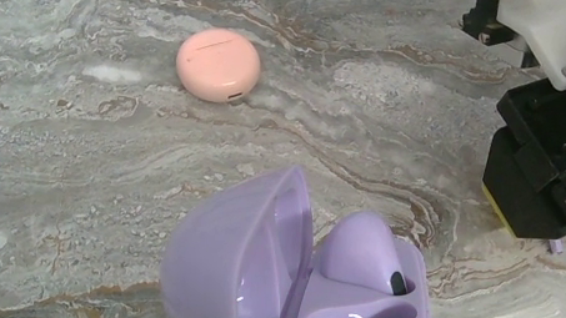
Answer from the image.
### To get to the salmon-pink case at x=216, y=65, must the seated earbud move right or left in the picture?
left

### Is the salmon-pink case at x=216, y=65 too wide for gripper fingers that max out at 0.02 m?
yes

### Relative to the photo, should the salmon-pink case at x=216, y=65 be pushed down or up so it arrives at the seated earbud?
down

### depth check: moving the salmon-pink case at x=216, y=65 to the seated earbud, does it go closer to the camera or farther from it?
closer

